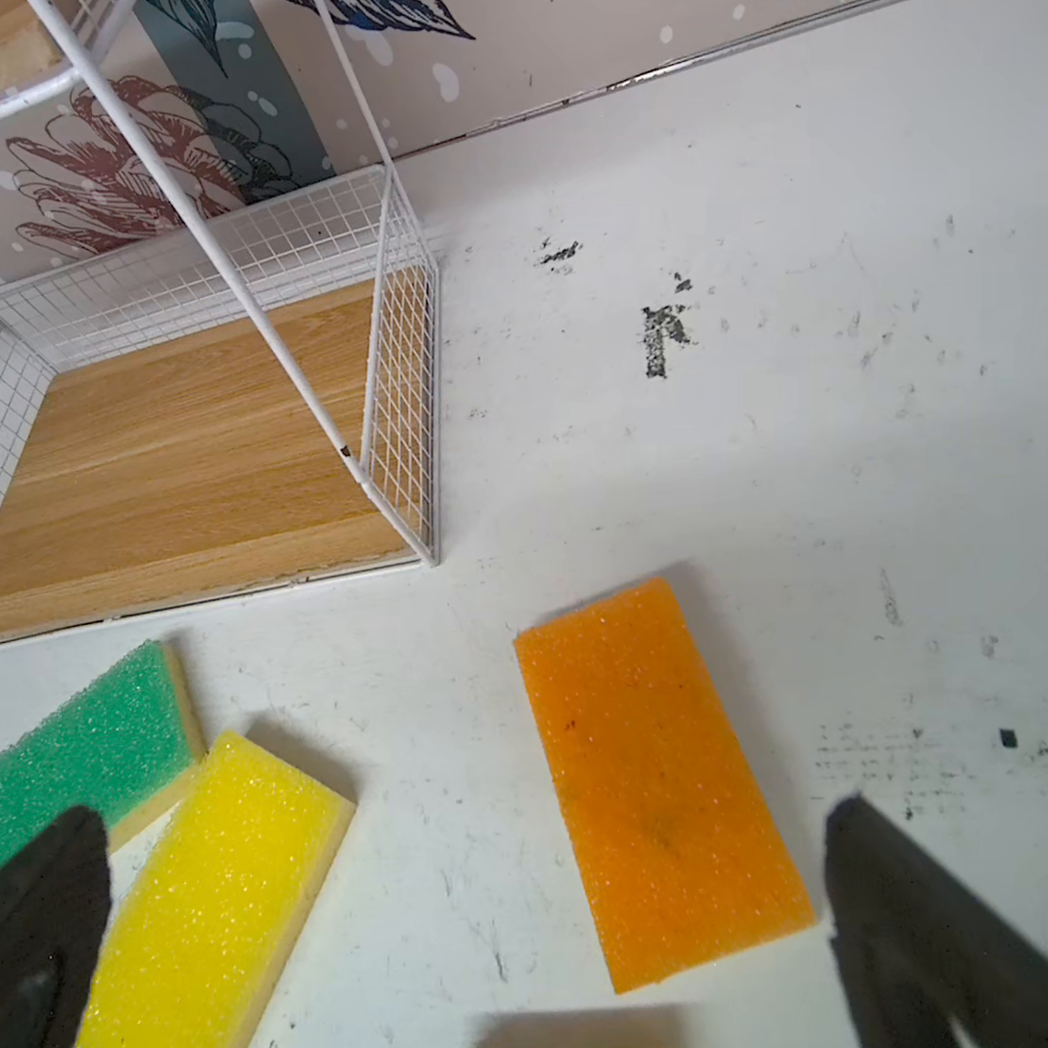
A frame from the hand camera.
<question>If the arm was aimed at the yellow sponge located at 201,939 but stopped at the orange sponge located at 692,881, on which side of its target did it miss, right or left?</question>
<answer>right</answer>
<question>If the orange sponge located at 692,881 had been mistakenly moved to exactly where the light green sponge located at 115,748 is, which way would it need to go back in the image, right or left?</question>
<answer>right</answer>
<question>To look directly at the yellow sponge located at 201,939, should a person sharing the camera's viewpoint turn right or left?</question>
<answer>left</answer>
<question>If you covered the left half of this photo with your hand, would most of the light green sponge located at 115,748 still be visible?</question>
<answer>no</answer>
<question>If y counts upward from the bottom of the image, does min(y of the yellow sponge located at 201,939, y of the light green sponge located at 115,748) equal the y of the yellow sponge located at 201,939?</question>
<answer>yes</answer>
